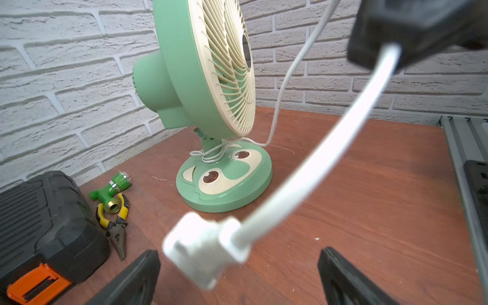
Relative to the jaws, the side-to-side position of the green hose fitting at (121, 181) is 10.6 inches left.
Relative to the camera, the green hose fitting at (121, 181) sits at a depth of 15.2 inches.
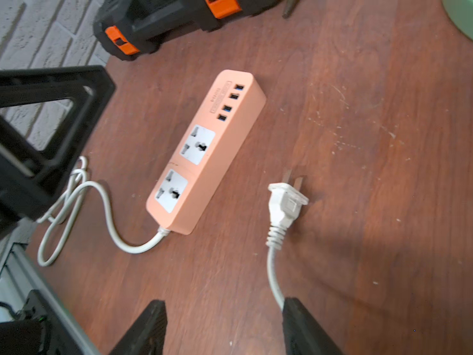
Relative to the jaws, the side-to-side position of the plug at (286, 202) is 1.6 inches right.
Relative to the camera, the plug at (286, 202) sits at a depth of 6.1 inches.
